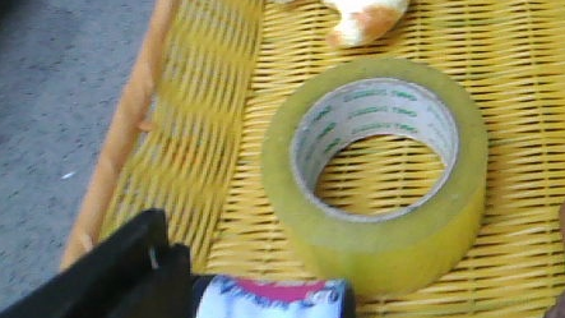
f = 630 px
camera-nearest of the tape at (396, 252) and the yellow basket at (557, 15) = The tape
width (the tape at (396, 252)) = 0.104m
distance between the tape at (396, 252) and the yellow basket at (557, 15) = 0.203m
